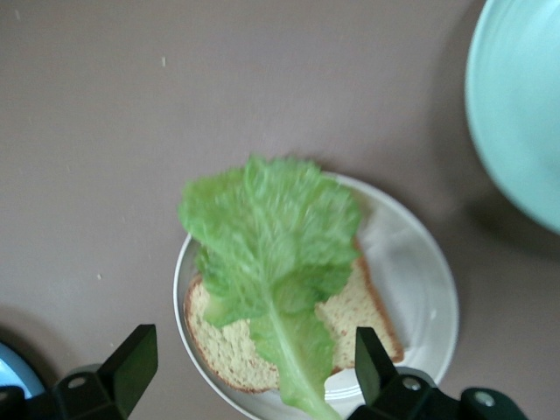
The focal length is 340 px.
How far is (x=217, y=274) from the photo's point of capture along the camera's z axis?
0.762 feet

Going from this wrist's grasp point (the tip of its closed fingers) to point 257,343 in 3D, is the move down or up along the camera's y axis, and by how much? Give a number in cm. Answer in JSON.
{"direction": "down", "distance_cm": 2.9}

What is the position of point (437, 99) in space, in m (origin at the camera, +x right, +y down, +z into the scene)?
(0.099, -0.071, 0.213)

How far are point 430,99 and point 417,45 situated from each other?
3.4 centimetres

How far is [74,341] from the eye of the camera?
1.070 ft

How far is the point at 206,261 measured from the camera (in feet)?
0.78

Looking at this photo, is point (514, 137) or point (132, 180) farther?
point (132, 180)

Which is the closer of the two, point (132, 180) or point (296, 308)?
point (296, 308)

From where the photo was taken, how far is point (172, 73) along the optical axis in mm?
256

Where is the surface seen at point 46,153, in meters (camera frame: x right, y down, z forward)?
(-0.207, -0.051, 0.296)

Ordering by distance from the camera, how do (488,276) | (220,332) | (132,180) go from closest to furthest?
(488,276), (220,332), (132,180)

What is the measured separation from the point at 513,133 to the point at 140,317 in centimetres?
31.7

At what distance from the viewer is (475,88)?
186 mm

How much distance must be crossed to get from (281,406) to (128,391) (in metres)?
0.18

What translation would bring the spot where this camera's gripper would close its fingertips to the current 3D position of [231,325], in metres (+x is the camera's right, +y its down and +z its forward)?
(-0.027, 0.027, 0.091)

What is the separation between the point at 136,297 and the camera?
0.30 meters

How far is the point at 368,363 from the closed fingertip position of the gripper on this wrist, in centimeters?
5.8

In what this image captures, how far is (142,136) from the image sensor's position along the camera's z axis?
0.888 ft

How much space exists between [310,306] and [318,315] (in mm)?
21

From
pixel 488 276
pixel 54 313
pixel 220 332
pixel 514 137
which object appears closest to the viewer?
pixel 514 137

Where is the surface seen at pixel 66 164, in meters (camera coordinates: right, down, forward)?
(-0.188, -0.041, 0.293)

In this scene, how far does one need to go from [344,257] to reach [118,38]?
0.783ft

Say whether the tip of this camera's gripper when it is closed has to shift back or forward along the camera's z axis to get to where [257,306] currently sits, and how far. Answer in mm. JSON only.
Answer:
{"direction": "forward", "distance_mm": 57}

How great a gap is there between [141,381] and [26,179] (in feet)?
0.87

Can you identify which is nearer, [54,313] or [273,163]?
[273,163]

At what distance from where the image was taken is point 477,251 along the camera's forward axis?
8.91 inches

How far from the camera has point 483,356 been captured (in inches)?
9.36
